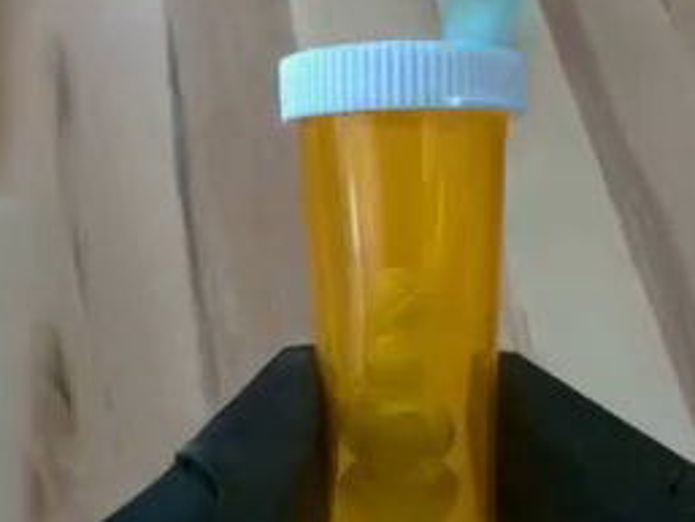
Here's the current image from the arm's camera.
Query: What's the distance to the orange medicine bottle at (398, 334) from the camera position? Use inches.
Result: 3.5in.
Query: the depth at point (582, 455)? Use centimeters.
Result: 7.8cm.
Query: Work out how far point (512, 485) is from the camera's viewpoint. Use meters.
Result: 0.092m.
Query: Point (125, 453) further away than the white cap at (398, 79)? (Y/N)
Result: Y.
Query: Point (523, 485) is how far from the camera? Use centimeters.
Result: 8.9cm.
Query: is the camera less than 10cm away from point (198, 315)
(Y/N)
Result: N.
